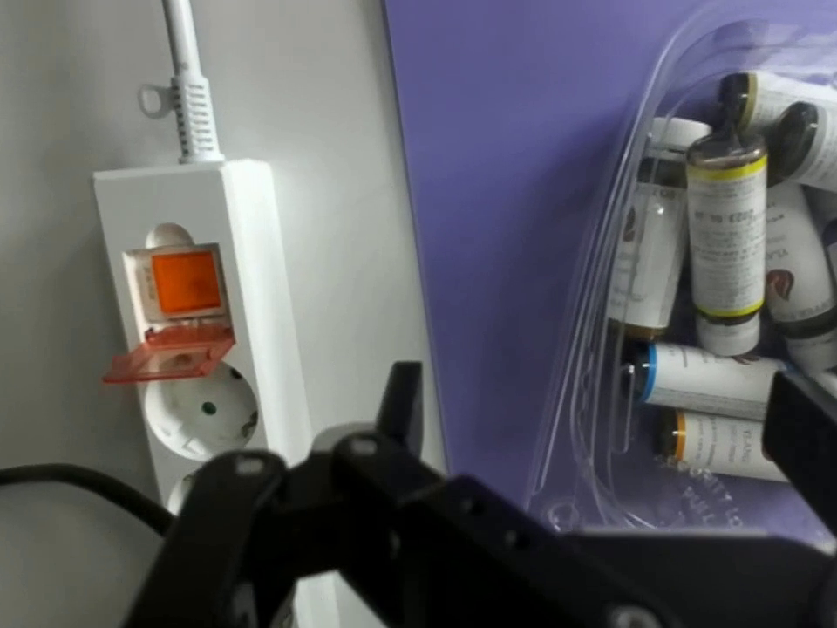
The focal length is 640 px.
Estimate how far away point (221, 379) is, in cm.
24.3
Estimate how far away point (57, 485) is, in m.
0.280
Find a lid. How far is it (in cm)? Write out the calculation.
Pixel: (724, 338)
Opposite edges: (697, 335), (759, 336)
Size in the image = sqrt((759 - 697)^2 + (336 - 335)^2) = 62 px
True size ≈ 2.1 cm
Distance = focal length * true size / size in the image = 640 * 2.1 / 62 = 21.7 cm
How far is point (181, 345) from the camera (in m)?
0.220
